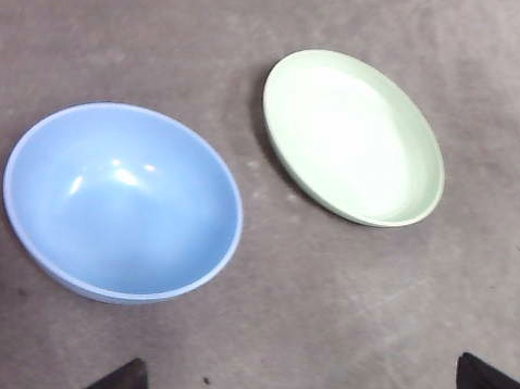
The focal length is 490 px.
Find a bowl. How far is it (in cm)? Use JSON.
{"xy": [123, 202], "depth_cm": 34.1}
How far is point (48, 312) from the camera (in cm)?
30.1
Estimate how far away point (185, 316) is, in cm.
34.0
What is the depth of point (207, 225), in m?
0.344
